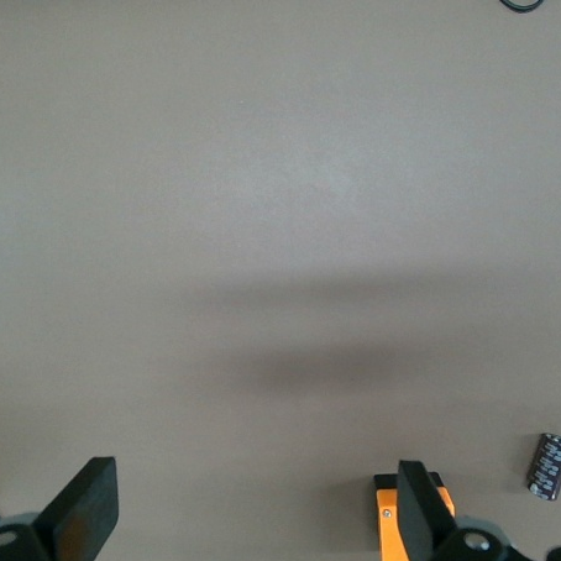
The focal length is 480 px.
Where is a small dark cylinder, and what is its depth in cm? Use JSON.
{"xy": [552, 465], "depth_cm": 48.4}
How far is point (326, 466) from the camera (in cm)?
52.8
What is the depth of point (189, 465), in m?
0.540
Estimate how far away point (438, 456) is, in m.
0.517
